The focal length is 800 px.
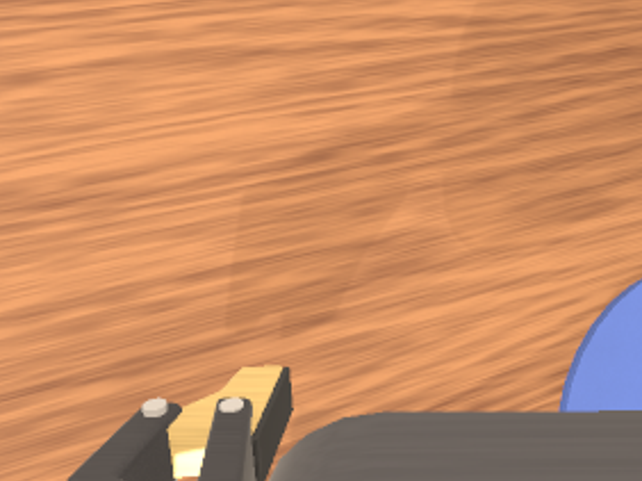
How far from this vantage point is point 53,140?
19.4 cm

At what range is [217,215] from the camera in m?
0.200

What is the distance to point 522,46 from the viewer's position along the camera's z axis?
21.8 centimetres

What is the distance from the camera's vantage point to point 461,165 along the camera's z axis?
0.699 ft

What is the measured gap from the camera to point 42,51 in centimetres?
19.4

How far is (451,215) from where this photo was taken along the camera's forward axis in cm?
21.2
